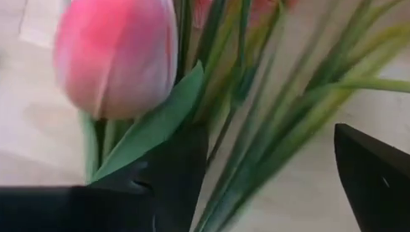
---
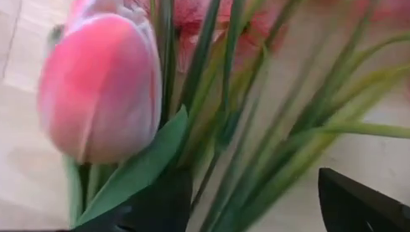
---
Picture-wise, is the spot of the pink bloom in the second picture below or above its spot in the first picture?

below

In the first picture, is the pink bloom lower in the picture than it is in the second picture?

no

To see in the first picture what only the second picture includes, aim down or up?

up

